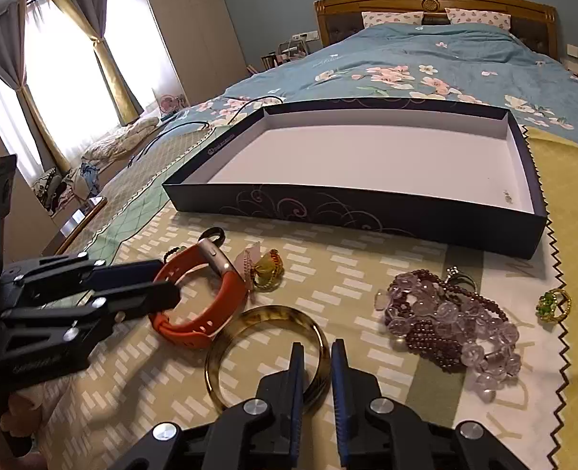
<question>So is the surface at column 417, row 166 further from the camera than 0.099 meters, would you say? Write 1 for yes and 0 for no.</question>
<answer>1</answer>
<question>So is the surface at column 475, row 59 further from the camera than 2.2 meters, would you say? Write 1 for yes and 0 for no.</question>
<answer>0</answer>
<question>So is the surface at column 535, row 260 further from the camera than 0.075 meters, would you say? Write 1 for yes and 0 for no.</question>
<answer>1</answer>
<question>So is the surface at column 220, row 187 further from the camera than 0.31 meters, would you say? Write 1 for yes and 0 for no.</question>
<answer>0</answer>
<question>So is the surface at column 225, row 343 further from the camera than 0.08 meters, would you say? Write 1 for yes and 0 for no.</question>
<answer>1</answer>
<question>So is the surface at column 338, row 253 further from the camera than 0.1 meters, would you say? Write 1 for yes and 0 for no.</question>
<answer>1</answer>
